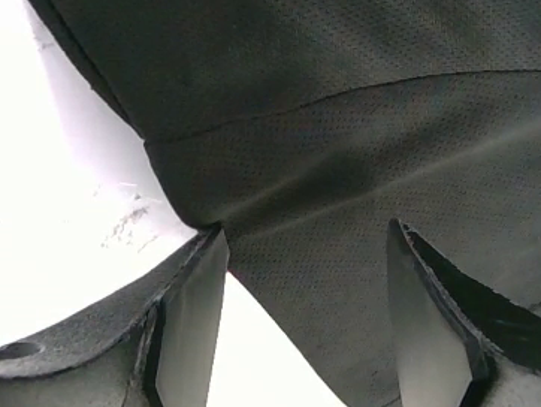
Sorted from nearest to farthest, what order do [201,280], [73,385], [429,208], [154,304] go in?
[73,385], [154,304], [201,280], [429,208]

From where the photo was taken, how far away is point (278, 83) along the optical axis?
0.432 ft

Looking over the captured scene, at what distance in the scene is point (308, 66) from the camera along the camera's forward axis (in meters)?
0.131

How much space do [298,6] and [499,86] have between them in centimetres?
5.9

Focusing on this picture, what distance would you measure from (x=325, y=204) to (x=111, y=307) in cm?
7.3

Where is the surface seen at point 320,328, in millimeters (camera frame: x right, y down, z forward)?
(16, 38, 182)

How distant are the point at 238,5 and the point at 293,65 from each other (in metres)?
0.019

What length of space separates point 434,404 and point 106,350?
0.171 feet

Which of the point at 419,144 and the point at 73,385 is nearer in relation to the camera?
the point at 73,385

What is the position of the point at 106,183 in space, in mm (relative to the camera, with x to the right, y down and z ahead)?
(-38, -5, 138)

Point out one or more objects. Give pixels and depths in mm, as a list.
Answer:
- sleeve cloth [449, 211]: 169 mm

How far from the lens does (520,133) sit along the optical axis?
155 millimetres

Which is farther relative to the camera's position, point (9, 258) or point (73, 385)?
point (9, 258)

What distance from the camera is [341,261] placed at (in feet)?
0.556

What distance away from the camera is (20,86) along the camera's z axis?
120 mm

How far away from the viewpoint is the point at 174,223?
0.488 feet

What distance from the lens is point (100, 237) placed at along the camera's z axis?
0.146 meters

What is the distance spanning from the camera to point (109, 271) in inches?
6.03
